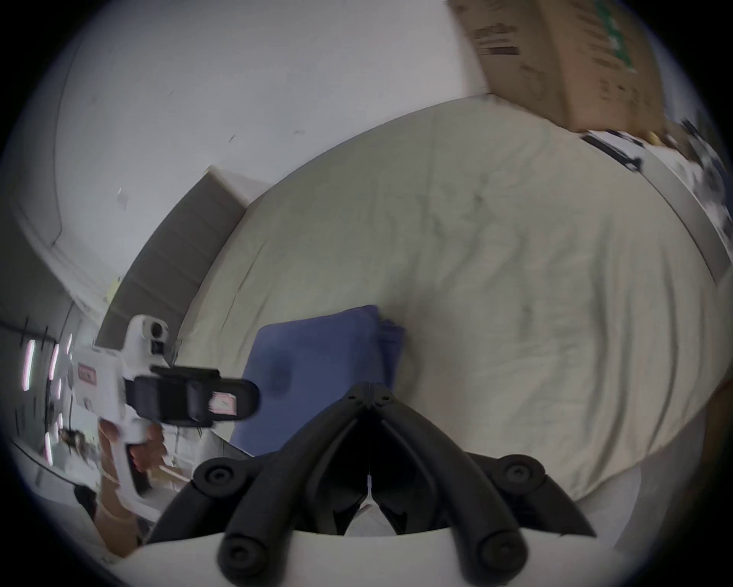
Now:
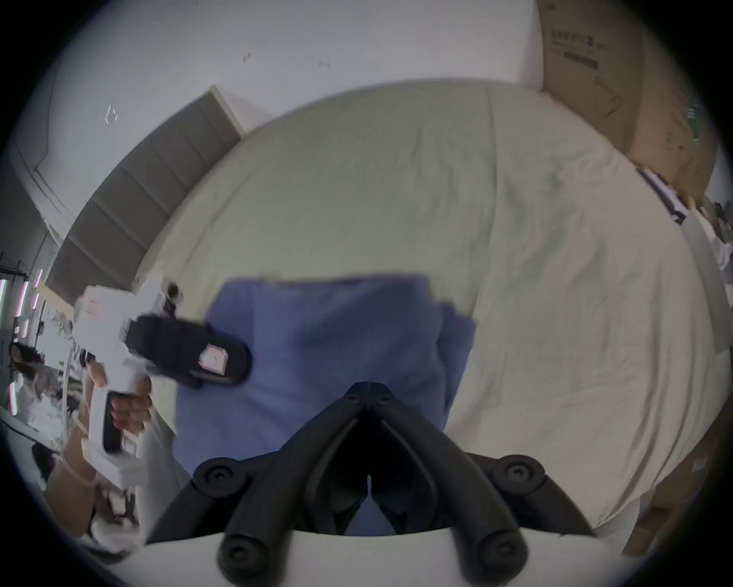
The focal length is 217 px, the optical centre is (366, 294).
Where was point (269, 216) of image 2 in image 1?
[279, 283]
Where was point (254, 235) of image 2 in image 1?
[271, 298]
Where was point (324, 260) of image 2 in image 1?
[315, 310]
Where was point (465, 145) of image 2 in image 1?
[408, 191]
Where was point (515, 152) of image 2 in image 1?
[448, 182]
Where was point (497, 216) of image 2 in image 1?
[424, 251]
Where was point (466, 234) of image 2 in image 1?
[400, 272]
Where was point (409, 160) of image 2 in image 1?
[366, 219]
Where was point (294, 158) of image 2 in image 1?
[290, 230]
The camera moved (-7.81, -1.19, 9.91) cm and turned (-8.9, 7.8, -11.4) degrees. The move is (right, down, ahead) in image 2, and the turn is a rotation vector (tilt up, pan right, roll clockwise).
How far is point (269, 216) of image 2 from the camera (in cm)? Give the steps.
In image 1: (279, 283)
Lens distortion: too large to triangulate
Estimated depth ≈ 29.0 cm
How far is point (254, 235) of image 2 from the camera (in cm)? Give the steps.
In image 1: (271, 298)
Lens distortion: too large to triangulate
Estimated depth ≈ 28.1 cm
